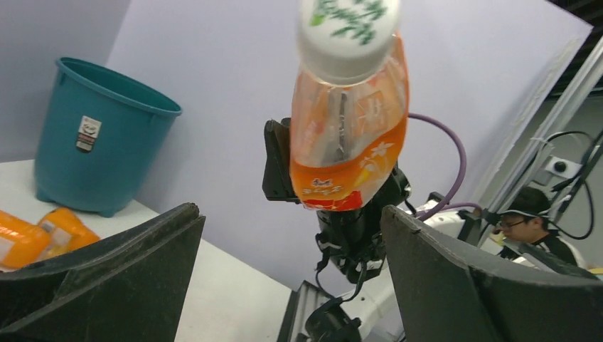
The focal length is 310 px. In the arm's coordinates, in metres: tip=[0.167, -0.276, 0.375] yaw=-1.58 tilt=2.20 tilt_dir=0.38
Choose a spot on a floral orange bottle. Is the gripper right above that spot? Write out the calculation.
Floral orange bottle: at (371, 105)
Where the gripper would land: (289, 209)
Offset right in the image ≈ 0.009 m
Offset up in the image ≈ -0.008 m (as if seen from straight overhead; perspective puts the point's pixel above the landing spot)
Image right, in the arm's axes = (cos(yaw), sin(yaw)) = (cos(-1.58), sin(-1.58)) = (-0.009, -1.000)
Image up, in the arm's axes = (-sin(yaw), cos(yaw)) = (1.000, -0.009)
Move = offset right × image right + offset up × image up = 0.009 × (-0.009, -1.000) + (-0.008) × (1.000, -0.009) = (-0.008, -0.009) m
Goal = tip + move = (0.167, -0.276) + (-0.008, -0.009) = (0.159, -0.285) m
Distance to move = √((-0.008)² + (-0.009)²) = 0.012 m
Lined up (within 0.02 m)? 0.012 < 0.02, so yes
